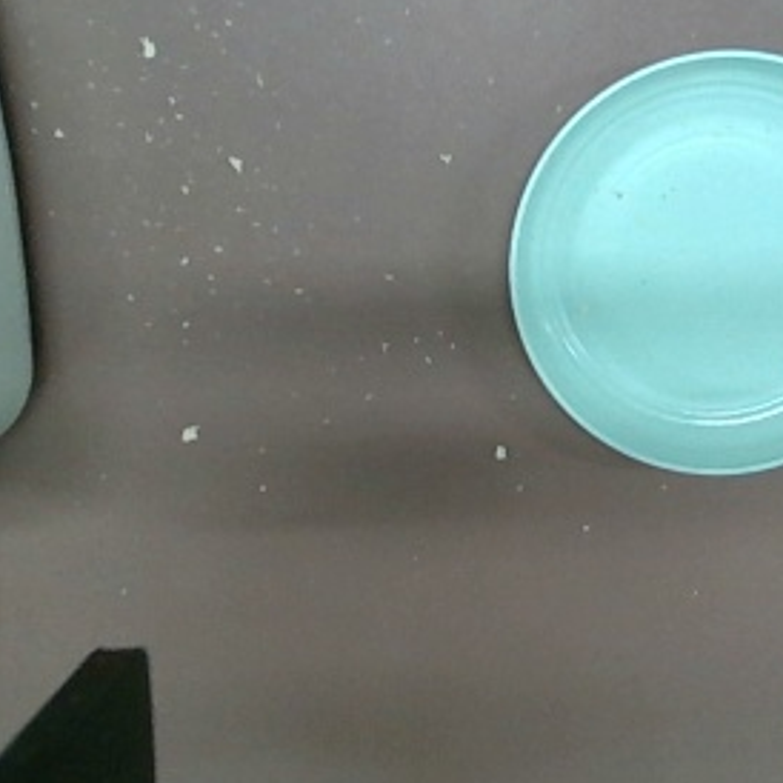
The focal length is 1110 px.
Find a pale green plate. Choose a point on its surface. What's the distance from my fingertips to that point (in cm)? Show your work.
Where the fingertips would meet: pixel (482, 671), depth: about 16.4 cm
Pale green plate: pixel (721, 261), depth: about 52.7 cm
Forward = object depth - fingertip depth = 52.7 - 16.4 = 36.3 cm
Right of the fingertips: about 9.1 cm
Down from the fingertips: about -5.8 cm
Straight-line distance = sqrt(forward^2 + right^2 + down^2) = sqrt(36.3^2 + 9.1^2 + (-5.8)^2) = 37.9 cm
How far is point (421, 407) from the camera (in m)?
0.541
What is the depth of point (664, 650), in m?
0.566
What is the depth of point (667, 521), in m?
0.554
